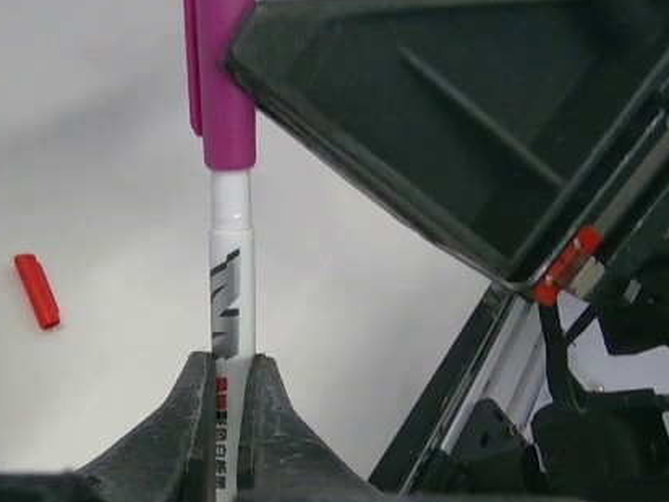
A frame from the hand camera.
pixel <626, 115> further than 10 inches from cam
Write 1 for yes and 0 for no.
0
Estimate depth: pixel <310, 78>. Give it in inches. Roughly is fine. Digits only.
5
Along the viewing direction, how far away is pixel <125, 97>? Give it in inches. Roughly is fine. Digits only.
18
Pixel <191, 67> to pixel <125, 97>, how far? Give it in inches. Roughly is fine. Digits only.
14
